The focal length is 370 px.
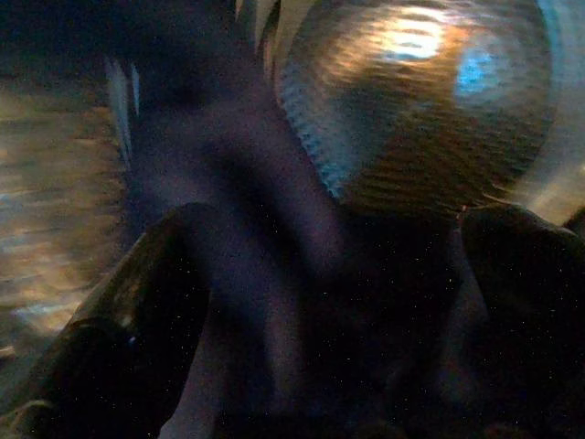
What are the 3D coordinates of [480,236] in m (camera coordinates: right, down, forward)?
(0.045, 0.005, 0.089)

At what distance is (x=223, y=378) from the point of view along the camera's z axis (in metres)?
0.087

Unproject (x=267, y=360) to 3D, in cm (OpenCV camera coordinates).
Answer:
(-0.6, 3.7, 9.4)

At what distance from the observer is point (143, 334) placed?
0.060m

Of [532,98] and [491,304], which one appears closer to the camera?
[491,304]

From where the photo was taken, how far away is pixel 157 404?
6.5 centimetres

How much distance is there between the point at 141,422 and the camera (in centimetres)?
6.8

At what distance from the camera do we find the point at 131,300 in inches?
2.42

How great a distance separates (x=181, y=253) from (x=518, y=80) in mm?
405

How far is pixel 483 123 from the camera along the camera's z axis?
0.381 metres

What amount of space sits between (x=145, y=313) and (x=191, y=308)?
14 mm

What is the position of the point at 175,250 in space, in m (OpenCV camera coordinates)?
(-0.023, 0.007, 0.073)

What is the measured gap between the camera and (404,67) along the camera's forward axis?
39.3 centimetres

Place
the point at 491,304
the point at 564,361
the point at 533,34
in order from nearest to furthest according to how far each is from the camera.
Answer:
the point at 564,361 < the point at 491,304 < the point at 533,34

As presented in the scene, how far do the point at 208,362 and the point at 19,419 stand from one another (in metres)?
0.041

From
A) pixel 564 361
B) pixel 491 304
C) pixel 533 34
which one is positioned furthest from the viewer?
pixel 533 34

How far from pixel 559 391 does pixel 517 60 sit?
1.288ft

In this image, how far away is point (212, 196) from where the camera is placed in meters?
0.106

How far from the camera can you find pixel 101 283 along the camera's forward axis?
0.222 ft

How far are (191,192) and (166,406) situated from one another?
58 millimetres

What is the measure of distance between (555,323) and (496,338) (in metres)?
0.016

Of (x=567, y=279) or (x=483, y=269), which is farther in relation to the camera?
(x=483, y=269)

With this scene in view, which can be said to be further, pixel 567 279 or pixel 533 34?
pixel 533 34
